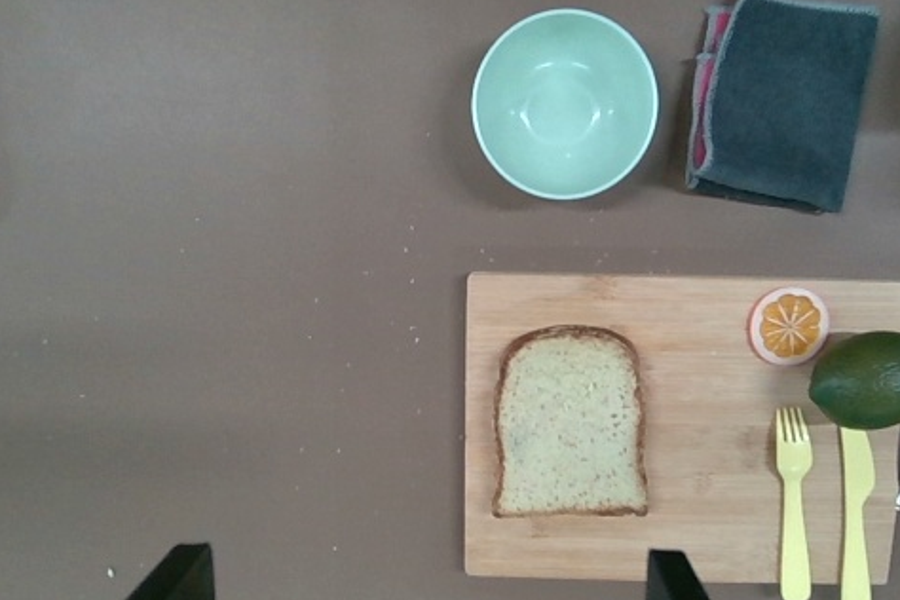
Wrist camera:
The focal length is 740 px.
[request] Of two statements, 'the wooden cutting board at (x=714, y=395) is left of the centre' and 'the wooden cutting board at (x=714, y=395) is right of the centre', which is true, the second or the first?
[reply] The second.
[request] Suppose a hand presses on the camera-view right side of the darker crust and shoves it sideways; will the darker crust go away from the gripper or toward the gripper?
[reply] Toward the gripper.
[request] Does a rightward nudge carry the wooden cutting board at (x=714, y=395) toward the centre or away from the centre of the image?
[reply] Away from the centre.
